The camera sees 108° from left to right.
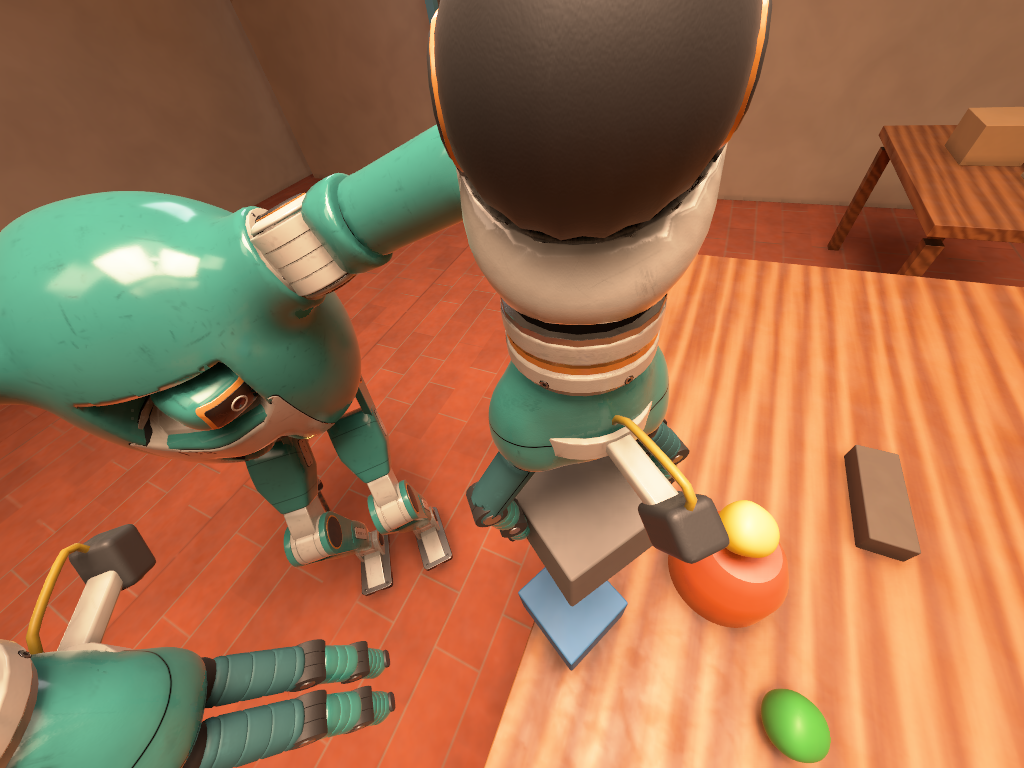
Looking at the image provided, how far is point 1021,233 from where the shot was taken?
1.13m

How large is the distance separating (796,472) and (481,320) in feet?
5.75

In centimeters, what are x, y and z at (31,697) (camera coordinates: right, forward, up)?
(-15.0, 11.6, -9.8)

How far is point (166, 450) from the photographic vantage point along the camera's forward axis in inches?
21.12

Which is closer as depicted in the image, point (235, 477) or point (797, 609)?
point (797, 609)

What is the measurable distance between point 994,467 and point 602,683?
56.7 cm

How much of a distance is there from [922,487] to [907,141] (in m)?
2.04

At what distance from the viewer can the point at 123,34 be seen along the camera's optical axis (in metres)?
2.73

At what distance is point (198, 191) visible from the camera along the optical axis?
334.2 centimetres

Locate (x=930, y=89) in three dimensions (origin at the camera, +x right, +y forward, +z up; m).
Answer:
(2.193, 1.961, 1.543)

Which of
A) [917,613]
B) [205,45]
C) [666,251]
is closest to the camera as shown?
[666,251]

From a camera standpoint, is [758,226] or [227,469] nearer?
[227,469]

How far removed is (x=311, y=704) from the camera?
183 mm

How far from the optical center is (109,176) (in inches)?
111.25

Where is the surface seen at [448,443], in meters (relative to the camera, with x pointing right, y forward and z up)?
(-0.267, 1.571, -0.250)

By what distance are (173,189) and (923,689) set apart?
15.544ft

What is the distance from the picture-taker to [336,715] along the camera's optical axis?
0.19 m

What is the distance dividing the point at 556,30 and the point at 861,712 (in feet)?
1.83

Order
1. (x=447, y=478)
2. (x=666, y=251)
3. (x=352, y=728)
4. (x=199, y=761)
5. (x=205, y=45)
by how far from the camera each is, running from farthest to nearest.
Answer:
1. (x=205, y=45)
2. (x=447, y=478)
3. (x=352, y=728)
4. (x=199, y=761)
5. (x=666, y=251)

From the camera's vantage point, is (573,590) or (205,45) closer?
(573,590)

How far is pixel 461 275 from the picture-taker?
2.44m

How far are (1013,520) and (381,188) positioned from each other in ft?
2.62

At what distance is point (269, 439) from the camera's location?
0.60 m
